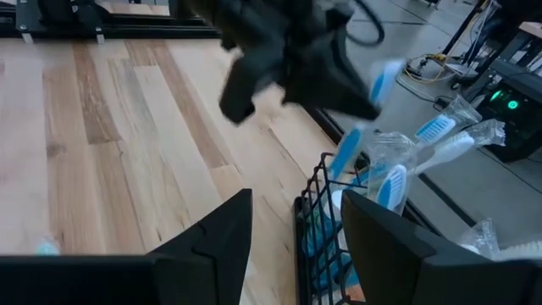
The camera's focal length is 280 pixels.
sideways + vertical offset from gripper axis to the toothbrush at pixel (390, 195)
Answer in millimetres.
64 to the right, 29 down

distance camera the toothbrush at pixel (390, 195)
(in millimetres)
171

